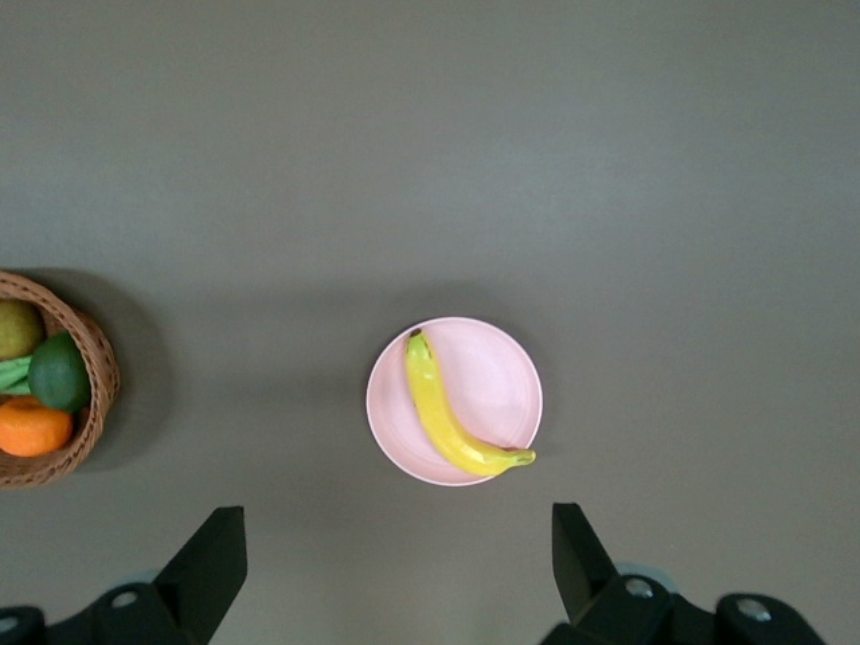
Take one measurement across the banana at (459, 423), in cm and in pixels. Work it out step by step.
True size ~ 16.6 cm
Opposite edges: (404, 363), (505, 472)
Apparent size = sqrt((505 - 404)**2 + (472 - 363)**2) = 149 px
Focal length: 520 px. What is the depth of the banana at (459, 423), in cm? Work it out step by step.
Depth = focal length * true size / apparent size = 520 * 16.6 / 149 = 57.9 cm
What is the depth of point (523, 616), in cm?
64.7
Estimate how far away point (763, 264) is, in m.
0.564
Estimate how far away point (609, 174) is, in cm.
55.6
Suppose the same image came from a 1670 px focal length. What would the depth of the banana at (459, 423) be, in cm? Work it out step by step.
Depth = focal length * true size / apparent size = 1670 * 16.6 / 149 = 186.1 cm
